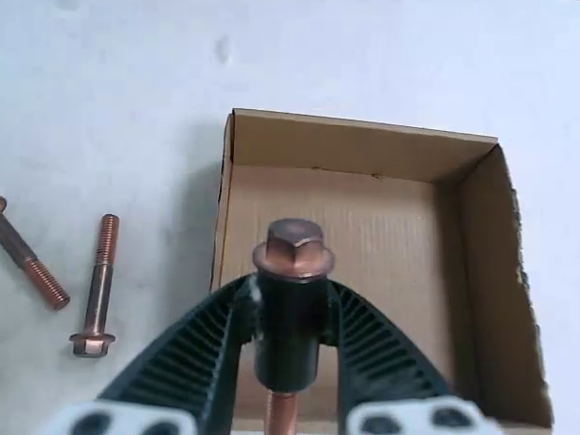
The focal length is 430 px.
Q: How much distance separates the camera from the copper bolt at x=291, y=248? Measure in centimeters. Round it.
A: Approximately 10 centimeters
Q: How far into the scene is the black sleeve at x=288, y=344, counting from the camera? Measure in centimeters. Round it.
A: Approximately 12 centimeters
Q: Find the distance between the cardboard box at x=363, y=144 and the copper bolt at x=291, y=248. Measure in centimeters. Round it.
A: Approximately 16 centimeters
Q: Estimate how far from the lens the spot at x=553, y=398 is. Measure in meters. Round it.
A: Approximately 0.24 meters
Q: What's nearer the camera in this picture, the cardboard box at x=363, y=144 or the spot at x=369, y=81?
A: The cardboard box at x=363, y=144
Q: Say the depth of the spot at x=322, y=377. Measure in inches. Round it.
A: Approximately 9 inches
